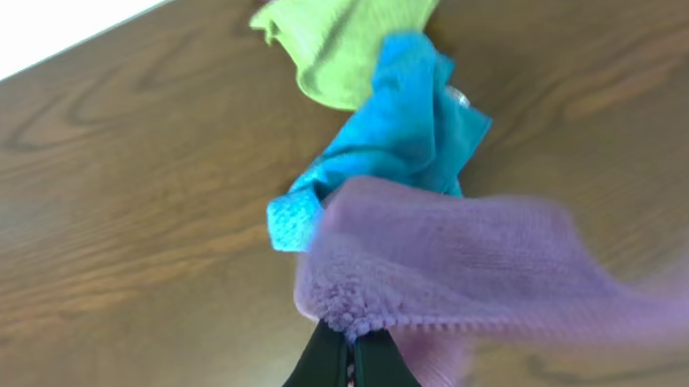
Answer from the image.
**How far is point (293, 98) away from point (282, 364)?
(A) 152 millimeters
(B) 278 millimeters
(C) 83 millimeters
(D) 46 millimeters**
(B)

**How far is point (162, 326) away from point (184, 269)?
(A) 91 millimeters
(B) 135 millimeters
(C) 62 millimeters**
(C)

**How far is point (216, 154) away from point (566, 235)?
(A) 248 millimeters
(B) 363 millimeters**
(B)

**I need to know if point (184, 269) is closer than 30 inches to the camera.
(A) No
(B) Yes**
(B)

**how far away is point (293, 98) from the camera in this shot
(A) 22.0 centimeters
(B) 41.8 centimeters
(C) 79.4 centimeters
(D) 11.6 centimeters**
(B)

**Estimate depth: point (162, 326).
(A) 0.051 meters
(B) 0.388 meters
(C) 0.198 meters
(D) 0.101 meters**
(B)

